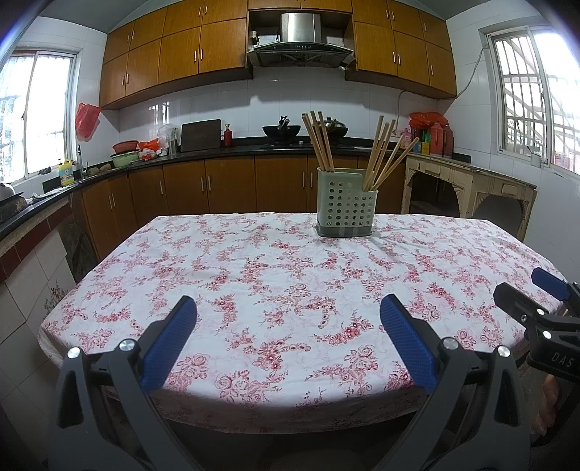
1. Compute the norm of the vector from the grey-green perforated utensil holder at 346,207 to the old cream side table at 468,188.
34.7 inches
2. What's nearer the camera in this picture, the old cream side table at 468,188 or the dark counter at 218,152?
The old cream side table
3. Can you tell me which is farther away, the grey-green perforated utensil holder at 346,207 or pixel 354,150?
Pixel 354,150
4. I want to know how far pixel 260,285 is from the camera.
13.1 inches
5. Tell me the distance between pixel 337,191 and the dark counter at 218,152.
53.6 inches
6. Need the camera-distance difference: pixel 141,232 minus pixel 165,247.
3.2 inches
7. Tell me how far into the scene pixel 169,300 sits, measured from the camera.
11.2 inches
